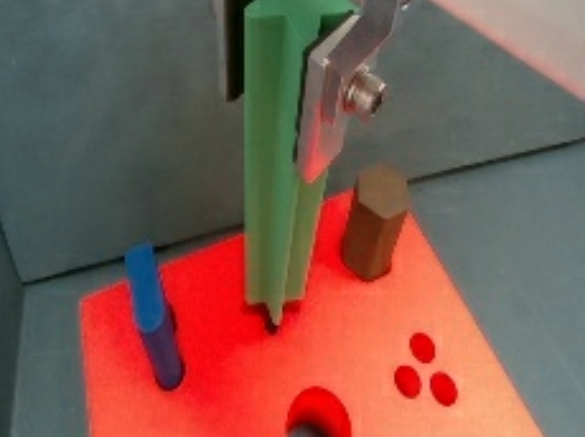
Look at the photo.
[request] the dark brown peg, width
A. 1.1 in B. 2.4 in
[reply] A
